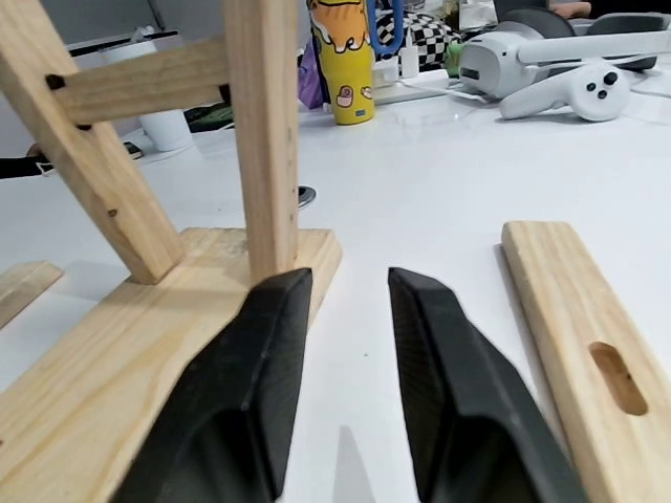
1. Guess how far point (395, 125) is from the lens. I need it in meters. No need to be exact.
0.48 m
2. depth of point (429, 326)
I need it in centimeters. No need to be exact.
7 cm
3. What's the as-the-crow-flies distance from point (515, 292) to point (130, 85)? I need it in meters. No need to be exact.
0.23 m
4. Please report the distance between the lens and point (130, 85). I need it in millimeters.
159 mm
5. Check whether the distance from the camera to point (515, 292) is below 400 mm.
yes
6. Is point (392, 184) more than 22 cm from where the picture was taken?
yes
